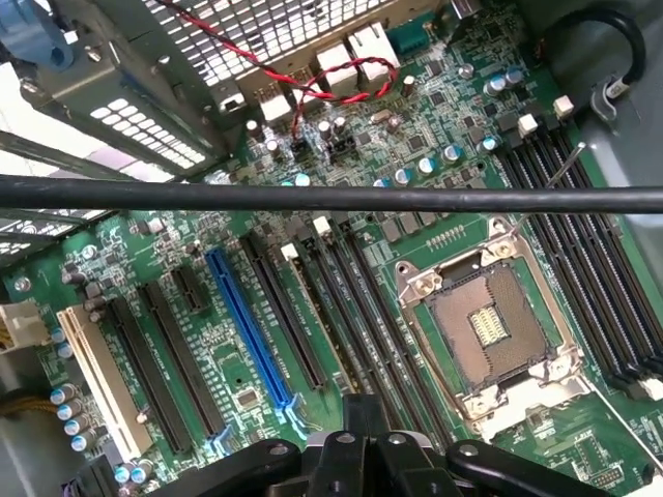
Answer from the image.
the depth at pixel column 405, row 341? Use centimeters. 21.9 cm
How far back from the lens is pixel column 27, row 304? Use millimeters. 218 mm
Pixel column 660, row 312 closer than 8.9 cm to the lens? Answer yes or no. no
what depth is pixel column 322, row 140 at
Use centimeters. 22.3 cm
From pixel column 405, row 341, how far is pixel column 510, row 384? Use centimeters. 6.1 cm
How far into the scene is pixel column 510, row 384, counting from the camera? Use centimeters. 21.7 cm
